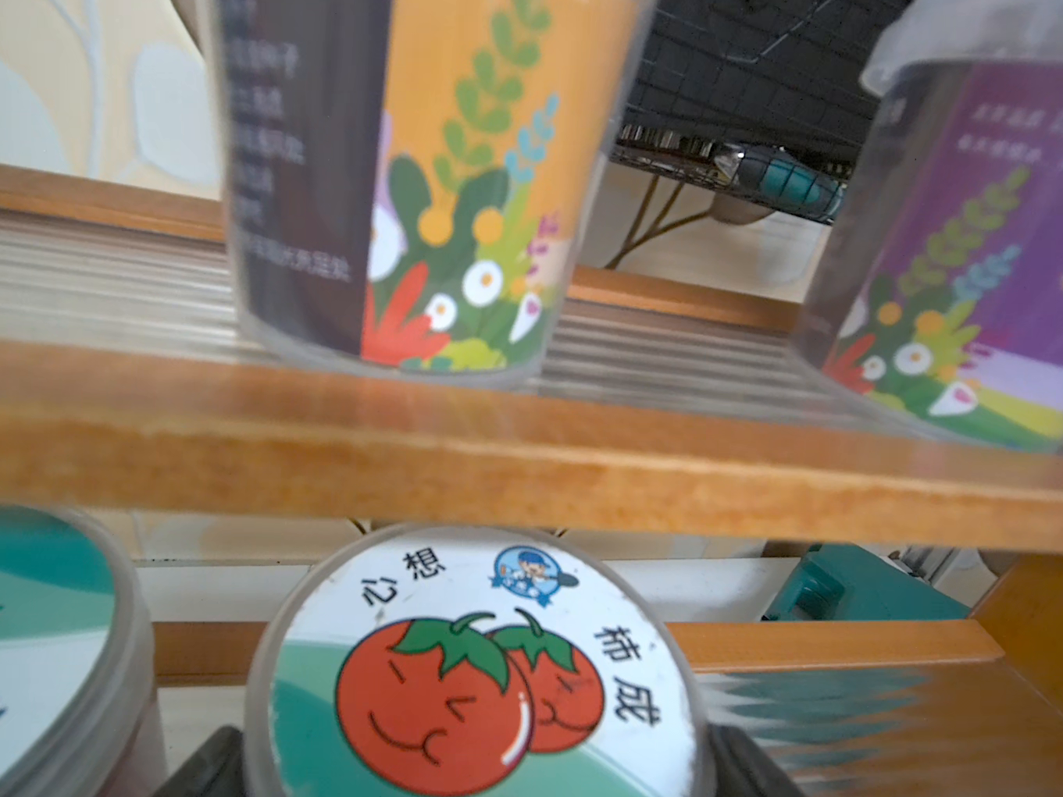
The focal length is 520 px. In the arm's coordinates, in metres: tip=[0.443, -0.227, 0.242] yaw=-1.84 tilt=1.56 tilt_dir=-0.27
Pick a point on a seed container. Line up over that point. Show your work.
Seed container: at (479, 703)
Going straight down, the gripper lands at: (480, 753)
Offset right in the picture: about -0.004 m
Offset up in the picture: about -0.002 m
Picture right, in the arm's axes = (cos(yaw), sin(yaw)) = (cos(-1.84), sin(-1.84)) = (-0.266, -0.964)
Picture up, in the arm's axes = (-sin(yaw), cos(yaw)) = (0.964, -0.266)
Move = offset right * picture right + offset up * picture up = -0.004 * (-0.266, -0.964) + (-0.002) * (0.964, -0.266) = (-0.001, 0.004) m
Target = tip + move = (0.443, -0.227) + (-0.001, 0.004) = (0.442, -0.223) m
Length of the move = sqrt((-0.001)^2 + 0.004^2) = 0.004 m
Already lined up (within 0.02 m)? 0.004 < 0.02, so yes
